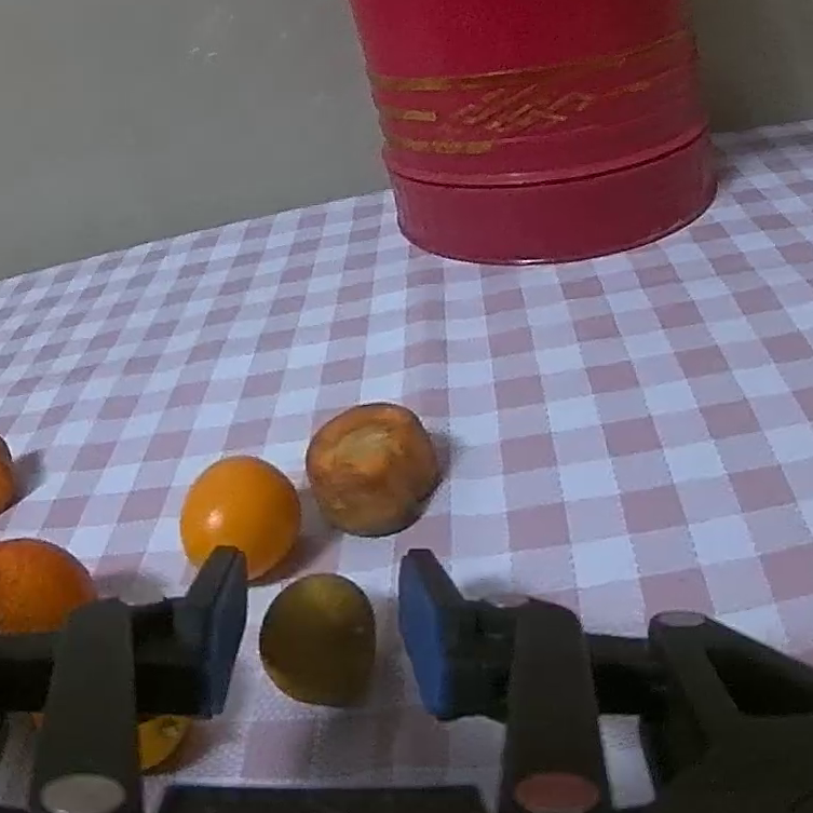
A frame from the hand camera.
Question: For a 50 millimeters opening, is the brown nut-like fruit located at column 369, row 459 narrow enough?
Answer: yes

Question: Between the small orange located at column 243, row 502 and the brown nut-like fruit located at column 369, row 459, what's the distance, in mm? Tell me briefly.
Answer: approx 33 millimeters

Question: Looking at this photo, what's the depth of the brown nut-like fruit located at column 369, row 459, in mm? Tell me briefly.
Answer: Around 200 millimeters.

